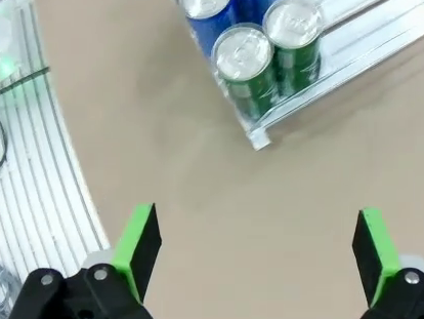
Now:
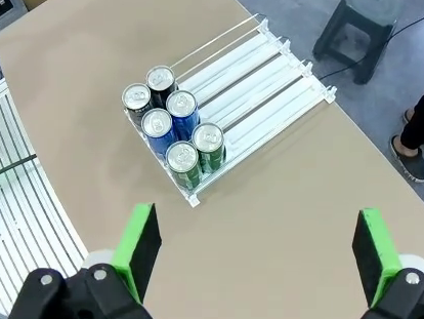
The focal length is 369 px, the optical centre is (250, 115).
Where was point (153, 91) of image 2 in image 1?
out of view
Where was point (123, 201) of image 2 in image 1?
[151, 130]
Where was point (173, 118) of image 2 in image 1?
out of view
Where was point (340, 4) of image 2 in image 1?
out of view
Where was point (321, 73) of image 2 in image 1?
out of view
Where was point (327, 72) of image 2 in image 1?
out of view
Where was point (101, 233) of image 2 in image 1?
[114, 175]
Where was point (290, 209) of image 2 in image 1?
[414, 171]
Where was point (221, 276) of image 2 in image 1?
[288, 268]
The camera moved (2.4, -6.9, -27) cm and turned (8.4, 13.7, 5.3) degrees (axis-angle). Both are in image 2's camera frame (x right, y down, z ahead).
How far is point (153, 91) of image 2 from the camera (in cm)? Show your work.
Match in image 1: out of view, so can't triangulate
Estimated depth ≈ 64.5 cm
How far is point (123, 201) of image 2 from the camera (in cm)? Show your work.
Match in image 1: (151, 130)
Lens distortion: too large to triangulate
Estimated depth ≈ 67.6 cm
